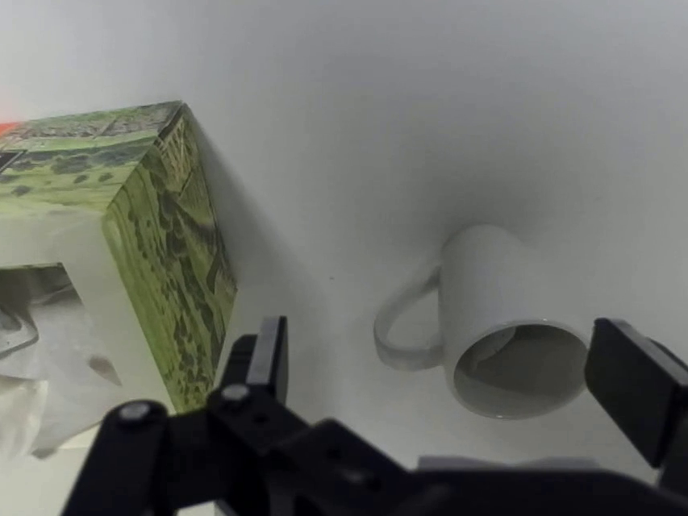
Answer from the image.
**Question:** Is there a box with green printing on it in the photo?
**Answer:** Yes, a box with green printing is on the left.

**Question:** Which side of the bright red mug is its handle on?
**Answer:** The mug is white, not red; its handle is on the left.

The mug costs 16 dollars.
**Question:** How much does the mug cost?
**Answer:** 16 dollars

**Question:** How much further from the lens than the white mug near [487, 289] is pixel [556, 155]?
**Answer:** 4.3 cm.

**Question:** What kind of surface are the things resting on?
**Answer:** They are resting on a plain, pale surface.

